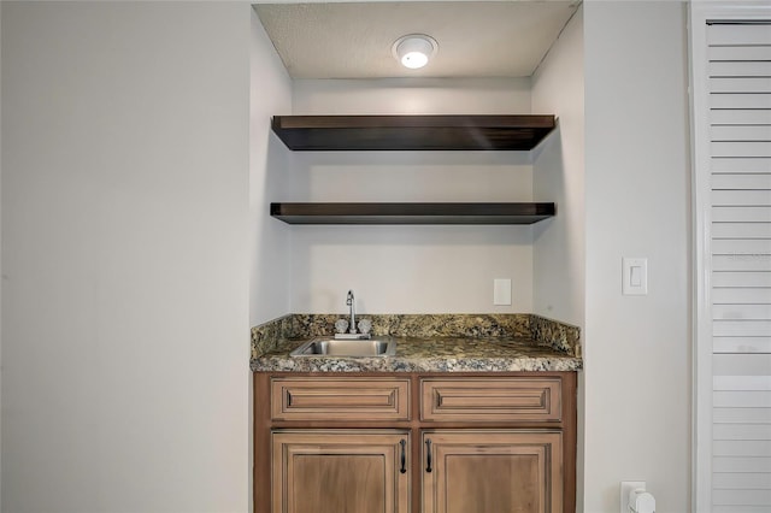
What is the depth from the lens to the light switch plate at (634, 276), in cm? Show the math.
Opposite edges: (634, 257), (634, 295)
Actual size across the view ~ 13.3 cm
Apparent size = 295 - 257 = 38 px
Focal length ~ 410 px
Depth = focal length * actual size / apparent size = 410 * 13.3 / 38 = 143.5 cm
